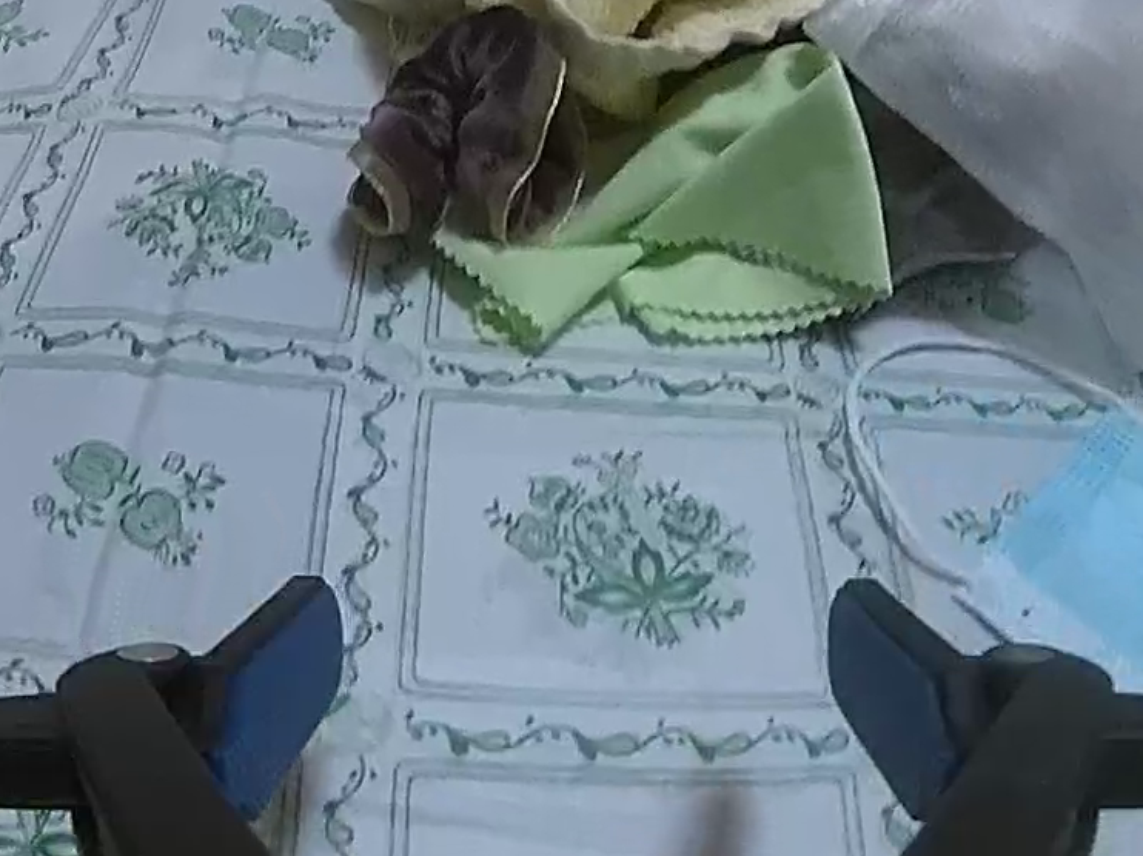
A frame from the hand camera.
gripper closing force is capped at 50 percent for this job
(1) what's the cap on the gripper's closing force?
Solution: it's capped at 50 percent.
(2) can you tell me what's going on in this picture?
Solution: an open gripper is over a pale surface with a green floral pattern, with some fabric items bunched up near the top and part of something light blue with a white cord on the right.
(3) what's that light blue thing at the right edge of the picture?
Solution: it looks like a disposable face mask with a white ear loop.
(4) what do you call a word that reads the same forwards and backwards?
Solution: it's called a palindrome.
(5) how wide would u say the dark scrunchie at (x=467, y=131) is
Solution: 5.3 centimeters
